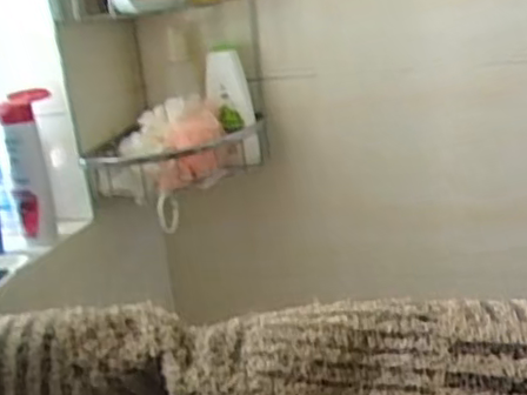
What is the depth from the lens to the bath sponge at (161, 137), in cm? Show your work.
Opposite edges: (124, 138), (219, 138)
Real size across the line of sight ≈ 12.5 cm
Size in the image = 219 - 124 = 95 px
Focal length ≈ 740 px
Depth = focal length × real size / size in the image = 740 × 12.5 / 95 = 97.4 cm
